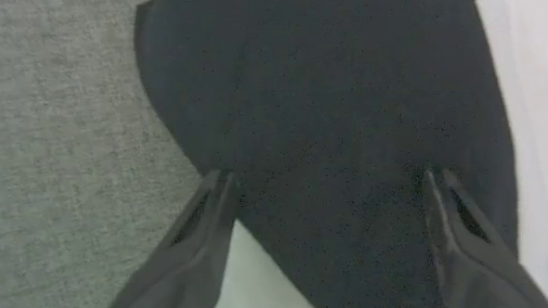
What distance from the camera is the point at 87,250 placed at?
13.2 centimetres

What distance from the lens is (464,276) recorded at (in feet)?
0.250

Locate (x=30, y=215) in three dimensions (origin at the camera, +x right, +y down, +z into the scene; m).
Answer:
(-0.062, 0.016, 0.129)

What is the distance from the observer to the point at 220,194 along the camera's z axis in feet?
0.324

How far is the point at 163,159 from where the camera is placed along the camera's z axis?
0.453 feet

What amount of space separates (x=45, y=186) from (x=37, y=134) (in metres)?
0.014

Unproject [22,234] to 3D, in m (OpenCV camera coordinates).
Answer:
(-0.063, 0.020, 0.128)

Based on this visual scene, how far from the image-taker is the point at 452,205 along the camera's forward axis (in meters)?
0.089

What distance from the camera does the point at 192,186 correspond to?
140mm

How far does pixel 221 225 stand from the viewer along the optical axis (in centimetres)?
9.3

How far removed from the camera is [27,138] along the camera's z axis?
130 millimetres

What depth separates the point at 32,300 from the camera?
0.128 m

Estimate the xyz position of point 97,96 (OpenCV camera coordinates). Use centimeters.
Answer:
(-4.8, -1.6, 13.4)
